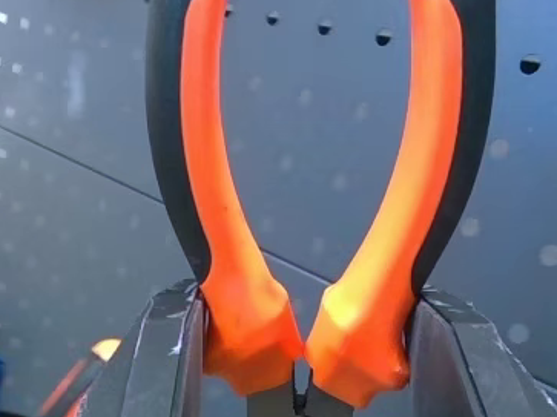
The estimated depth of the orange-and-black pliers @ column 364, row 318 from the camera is 10 centimeters.
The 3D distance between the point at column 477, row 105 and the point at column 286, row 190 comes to 14 centimeters.
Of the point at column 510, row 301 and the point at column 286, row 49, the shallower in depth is the point at column 510, row 301.
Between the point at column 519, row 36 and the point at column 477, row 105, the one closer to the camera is the point at column 477, row 105.
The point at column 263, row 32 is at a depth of 25 centimeters.
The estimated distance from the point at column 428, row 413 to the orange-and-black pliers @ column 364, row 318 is 2 centimeters.
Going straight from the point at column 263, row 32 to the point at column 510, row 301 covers 14 centimeters.
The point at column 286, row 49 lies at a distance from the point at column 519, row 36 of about 9 centimeters.
